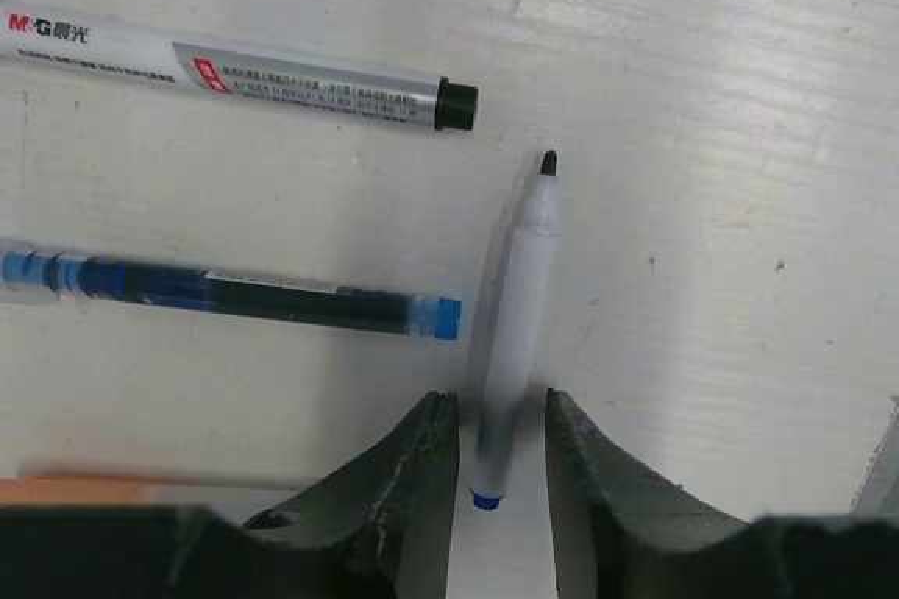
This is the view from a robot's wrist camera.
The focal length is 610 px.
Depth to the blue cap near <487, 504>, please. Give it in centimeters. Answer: 15.6 centimeters.
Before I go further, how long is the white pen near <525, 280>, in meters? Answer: 0.088 meters.
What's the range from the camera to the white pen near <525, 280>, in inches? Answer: 5.5 inches.
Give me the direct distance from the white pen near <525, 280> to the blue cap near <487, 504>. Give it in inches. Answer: 2.3 inches.
